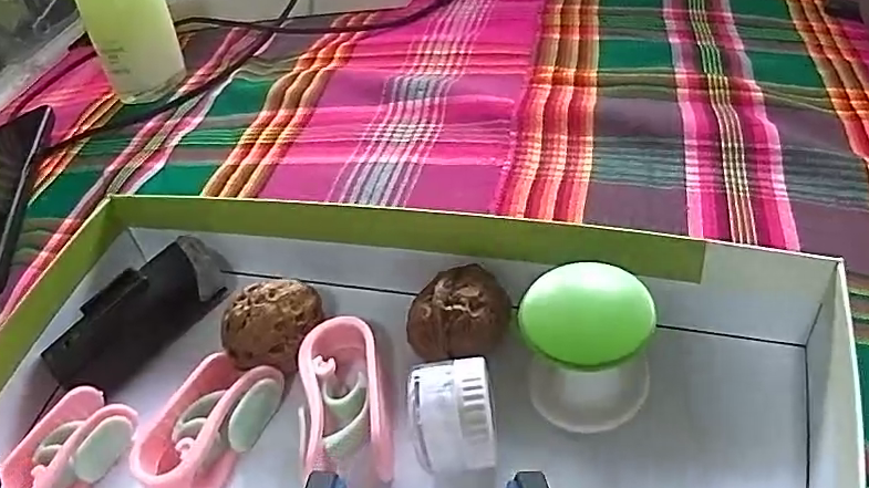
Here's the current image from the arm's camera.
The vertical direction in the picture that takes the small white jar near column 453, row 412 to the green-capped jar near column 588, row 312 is up.
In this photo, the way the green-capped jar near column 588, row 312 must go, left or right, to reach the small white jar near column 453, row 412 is left.
